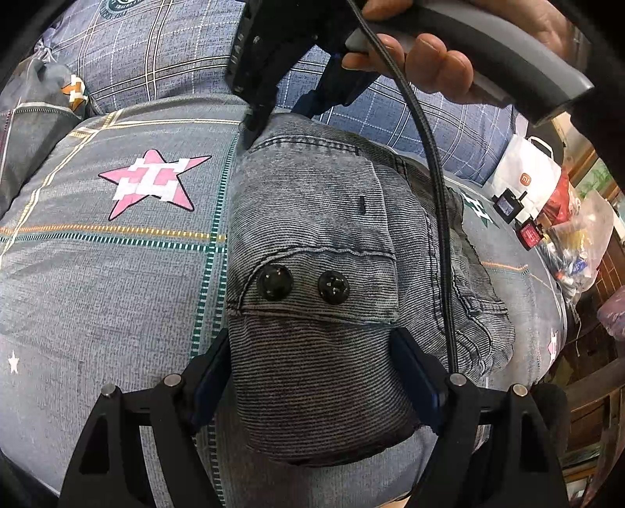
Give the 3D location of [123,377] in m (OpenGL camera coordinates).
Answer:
(-0.095, -0.055, -0.085)

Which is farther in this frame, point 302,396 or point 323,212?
point 323,212

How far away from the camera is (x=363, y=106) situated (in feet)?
1.138

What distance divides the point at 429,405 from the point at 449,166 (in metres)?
0.568

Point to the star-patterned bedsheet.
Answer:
[97, 281]

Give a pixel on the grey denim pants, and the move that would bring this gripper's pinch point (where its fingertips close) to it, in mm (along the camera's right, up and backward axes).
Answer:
[312,242], offset (1, 45, 34)

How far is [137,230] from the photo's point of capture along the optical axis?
12.6cm

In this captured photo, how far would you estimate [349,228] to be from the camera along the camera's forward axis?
4.19 inches

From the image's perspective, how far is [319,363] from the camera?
0.080m

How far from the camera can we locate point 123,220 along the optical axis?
126 mm

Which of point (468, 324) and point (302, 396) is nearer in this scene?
point (302, 396)

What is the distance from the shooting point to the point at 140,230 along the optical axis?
127 mm

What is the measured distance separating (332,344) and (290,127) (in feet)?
0.440

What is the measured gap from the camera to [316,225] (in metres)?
0.102

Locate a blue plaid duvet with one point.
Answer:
(156, 58)

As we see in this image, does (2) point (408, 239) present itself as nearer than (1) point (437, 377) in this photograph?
No

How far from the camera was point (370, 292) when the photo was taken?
9.6 cm

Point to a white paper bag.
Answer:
(527, 176)

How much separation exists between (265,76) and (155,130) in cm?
17.2

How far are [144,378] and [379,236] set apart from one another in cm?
13.6

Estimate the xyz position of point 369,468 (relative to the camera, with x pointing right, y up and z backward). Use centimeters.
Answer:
(3.3, -11.4, -9.9)
